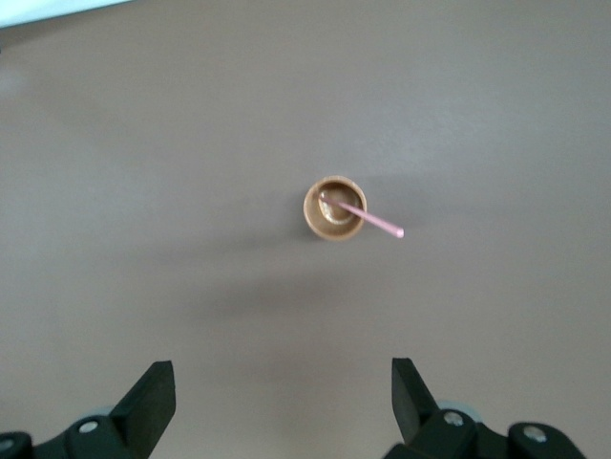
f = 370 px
In the approach direction, what's the distance between the fingertips and the cup at (334, 224) in cm? Just the number.

41.2

As viewed from the wrist camera, by how much is the cup at (334, 224) above or below the gripper's line in cm? Just the number. Use signs: + is down.

-2.3

How far should you strafe to line up with the cup at (334, 224) in cm? Just the number. Count left as positive.

-5.6

